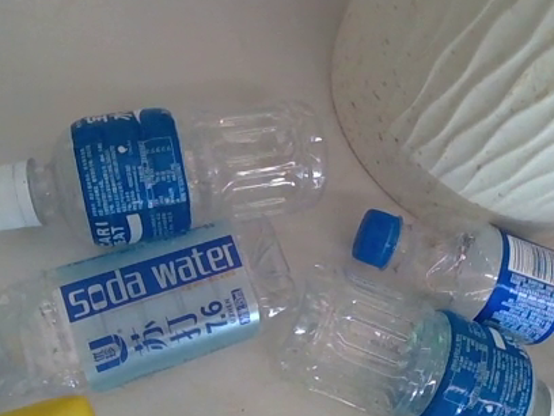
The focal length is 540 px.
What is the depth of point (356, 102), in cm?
31.5
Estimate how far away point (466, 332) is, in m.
0.256
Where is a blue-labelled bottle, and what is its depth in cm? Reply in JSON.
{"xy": [99, 322], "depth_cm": 21.7}
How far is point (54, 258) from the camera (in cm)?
27.5
